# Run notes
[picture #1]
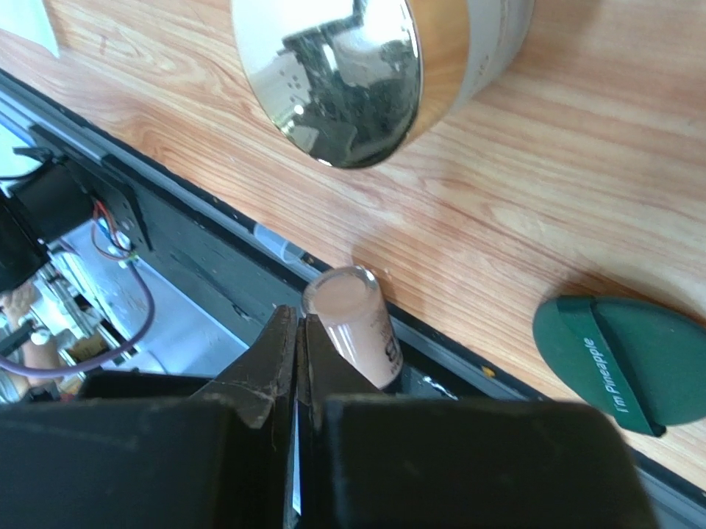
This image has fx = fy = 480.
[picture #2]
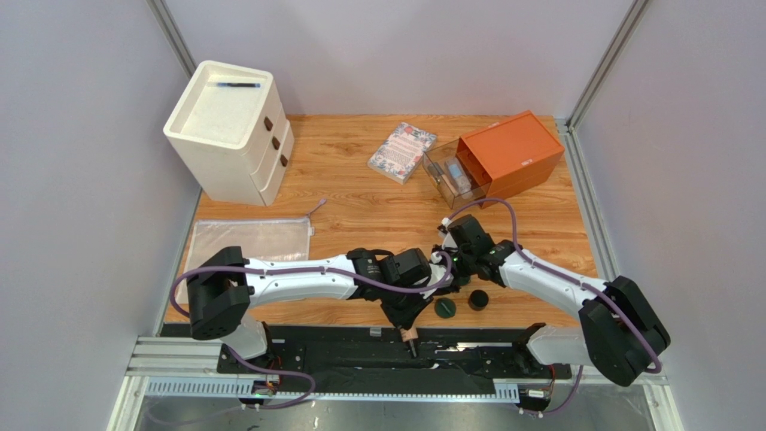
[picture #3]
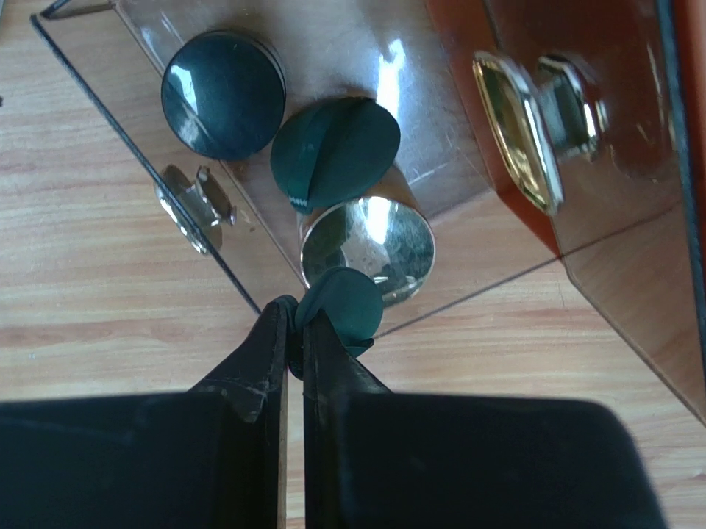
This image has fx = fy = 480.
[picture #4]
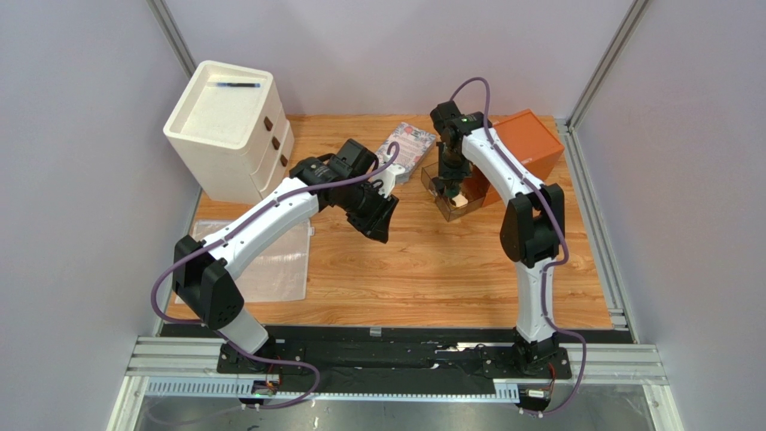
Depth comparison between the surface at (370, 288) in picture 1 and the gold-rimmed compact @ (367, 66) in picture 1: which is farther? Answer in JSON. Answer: {"answer": "surface at (370, 288) in picture 1"}
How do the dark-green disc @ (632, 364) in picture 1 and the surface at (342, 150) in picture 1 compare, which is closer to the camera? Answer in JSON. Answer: {"answer": "surface at (342, 150) in picture 1"}
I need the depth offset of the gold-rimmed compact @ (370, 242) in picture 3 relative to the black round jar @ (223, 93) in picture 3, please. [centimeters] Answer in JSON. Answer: {"answer_cm": 2.5}
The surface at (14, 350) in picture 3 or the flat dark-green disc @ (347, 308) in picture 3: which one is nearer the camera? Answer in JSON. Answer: {"answer": "flat dark-green disc @ (347, 308) in picture 3"}
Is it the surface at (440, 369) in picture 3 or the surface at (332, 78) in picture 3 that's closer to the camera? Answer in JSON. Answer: {"answer": "surface at (332, 78) in picture 3"}
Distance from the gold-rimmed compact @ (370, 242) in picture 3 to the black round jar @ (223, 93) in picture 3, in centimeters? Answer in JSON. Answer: {"answer_cm": 7.8}
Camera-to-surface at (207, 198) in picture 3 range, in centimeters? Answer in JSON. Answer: {"answer_cm": 18.2}
